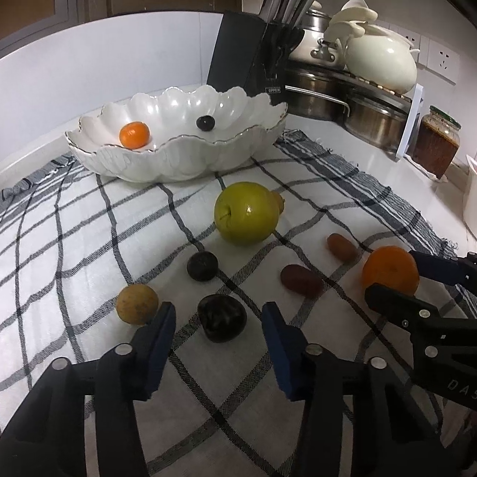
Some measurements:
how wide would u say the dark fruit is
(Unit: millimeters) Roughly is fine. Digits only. 26
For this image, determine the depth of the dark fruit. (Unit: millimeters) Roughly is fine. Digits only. 120
